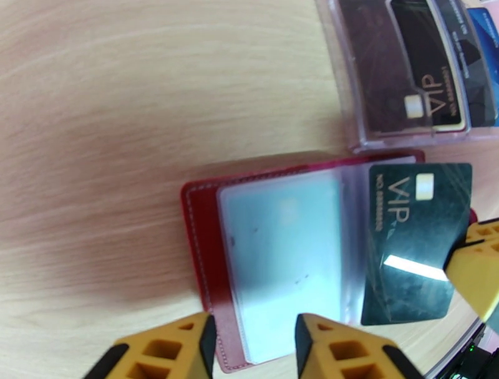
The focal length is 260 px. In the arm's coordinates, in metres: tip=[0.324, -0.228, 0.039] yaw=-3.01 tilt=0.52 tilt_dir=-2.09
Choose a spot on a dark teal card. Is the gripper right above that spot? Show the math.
Dark teal card: at (415, 249)
Going straight down, the gripper lands at: (238, 295)
Gap right in the image ≈ 0.078 m
Gap up in the image ≈ 0.021 m
Image right, in the arm's axes = (cos(yaw), sin(yaw)) = (cos(-3.01), sin(-3.01)) = (-0.991, -0.131)
Image up, in the arm's axes = (-sin(yaw), cos(yaw)) = (0.131, -0.991)
Move = gap right * image right + gap up * image up = 0.078 * (-0.991, -0.131) + 0.021 * (0.131, -0.991) = (-0.075, -0.031) m
New position = tip + move = (0.324, -0.228) + (-0.075, -0.031) = (0.249, -0.259) m
Distance to move = sqrt((-0.075)^2 + (-0.031)^2) = 0.081 m
Lined up (within 0.02 m)? 0.081 >= 0.02, so no
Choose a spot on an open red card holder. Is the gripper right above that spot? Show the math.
Open red card holder: at (199, 249)
Going straight down, the gripper lands at: (238, 295)
Gap right in the image ≈ -0.017 m
Gap up in the image ≈ 0.023 m
Image right, in the arm's axes = (cos(yaw), sin(yaw)) = (cos(-3.01), sin(-3.01)) = (-0.991, -0.131)
Image up, in the arm's axes = (-sin(yaw), cos(yaw)) = (0.131, -0.991)
Move = gap right * image right + gap up * image up = -0.017 * (-0.991, -0.131) + 0.023 * (0.131, -0.991) = (0.020, -0.021) m
New position = tip + move = (0.324, -0.228) + (0.020, -0.021) = (0.344, -0.249) m
Distance to move = sqrt(0.020^2 + (-0.021)^2) = 0.029 m
Lined up (within 0.02 m)? 0.029 >= 0.02, so no
